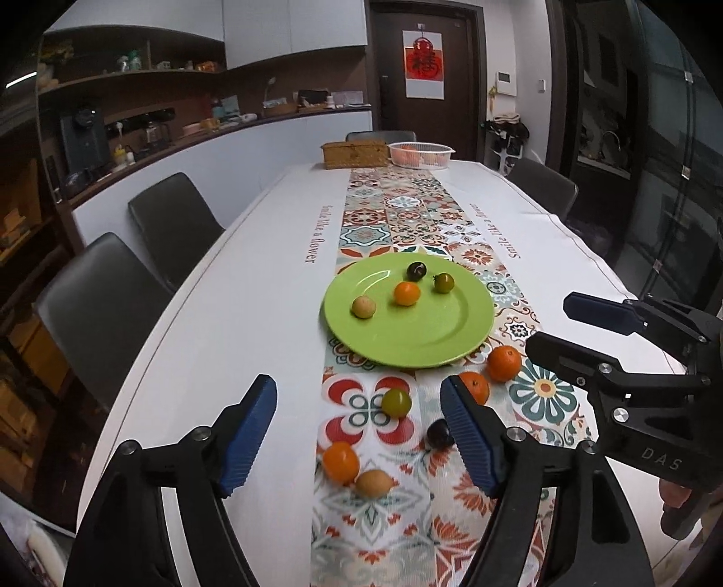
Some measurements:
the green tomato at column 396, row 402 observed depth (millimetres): 245
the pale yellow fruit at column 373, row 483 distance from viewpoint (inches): 7.4
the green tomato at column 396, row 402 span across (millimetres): 30
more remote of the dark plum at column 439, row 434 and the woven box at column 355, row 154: woven box
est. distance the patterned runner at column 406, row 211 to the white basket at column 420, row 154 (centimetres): 49.5
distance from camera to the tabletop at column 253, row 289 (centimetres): 43.1
